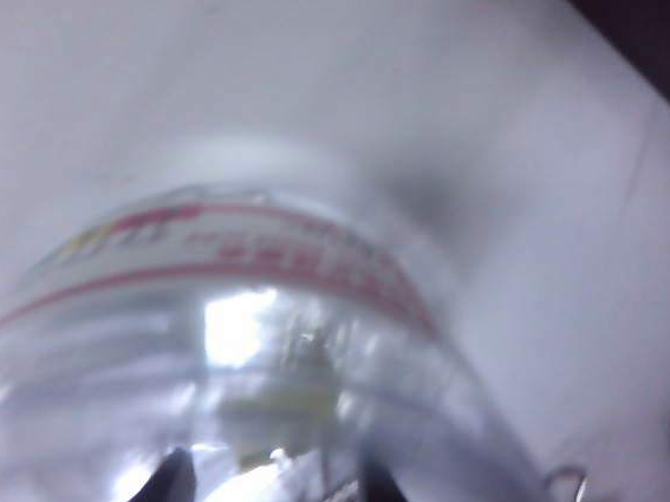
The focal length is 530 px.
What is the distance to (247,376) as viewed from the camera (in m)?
0.120

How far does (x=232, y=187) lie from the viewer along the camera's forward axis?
10.3 cm

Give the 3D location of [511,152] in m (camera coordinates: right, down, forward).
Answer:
(0.035, -0.020, 0.109)

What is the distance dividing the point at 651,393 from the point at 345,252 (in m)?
0.090

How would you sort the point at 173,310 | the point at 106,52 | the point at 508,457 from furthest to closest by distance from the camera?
the point at 508,457 > the point at 173,310 > the point at 106,52

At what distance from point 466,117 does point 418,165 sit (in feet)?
0.042

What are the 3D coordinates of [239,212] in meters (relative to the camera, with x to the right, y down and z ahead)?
(-0.019, -0.008, 0.105)

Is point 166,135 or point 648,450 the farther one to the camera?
point 648,450

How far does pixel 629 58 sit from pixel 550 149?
2.1cm

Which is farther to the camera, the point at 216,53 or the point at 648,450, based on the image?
the point at 648,450

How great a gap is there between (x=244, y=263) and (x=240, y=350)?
2.0cm

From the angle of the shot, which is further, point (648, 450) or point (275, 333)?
point (648, 450)

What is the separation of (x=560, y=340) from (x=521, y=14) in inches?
2.88

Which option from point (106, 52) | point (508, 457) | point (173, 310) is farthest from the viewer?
point (508, 457)

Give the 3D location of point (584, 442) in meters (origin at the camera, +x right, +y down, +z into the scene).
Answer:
(0.064, 0.049, 0.141)

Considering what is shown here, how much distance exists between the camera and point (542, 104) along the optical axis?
0.106 meters

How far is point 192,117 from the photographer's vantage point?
0.097m

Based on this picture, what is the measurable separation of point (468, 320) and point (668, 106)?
0.060 metres

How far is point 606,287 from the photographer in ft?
0.407

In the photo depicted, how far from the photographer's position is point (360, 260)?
112mm

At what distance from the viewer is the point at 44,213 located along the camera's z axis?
0.099 meters

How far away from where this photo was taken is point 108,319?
0.363 feet

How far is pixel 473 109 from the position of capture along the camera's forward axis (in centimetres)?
10.4
